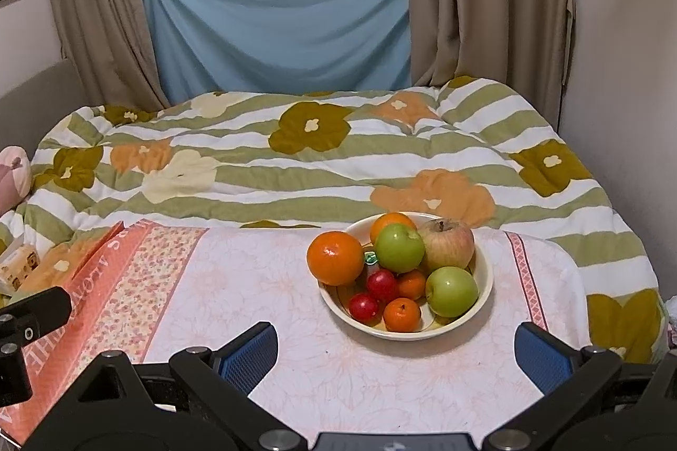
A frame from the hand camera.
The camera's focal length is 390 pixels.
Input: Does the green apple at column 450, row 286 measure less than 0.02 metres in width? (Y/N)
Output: N.
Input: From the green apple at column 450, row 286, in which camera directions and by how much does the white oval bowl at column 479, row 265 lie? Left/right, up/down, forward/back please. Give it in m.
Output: Right by 0.044 metres; up by 0.017 metres; forward by 0.060 metres.
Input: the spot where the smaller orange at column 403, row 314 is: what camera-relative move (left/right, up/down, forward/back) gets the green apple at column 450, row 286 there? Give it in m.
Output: Left by 0.048 metres; down by 0.028 metres; back by 0.005 metres.
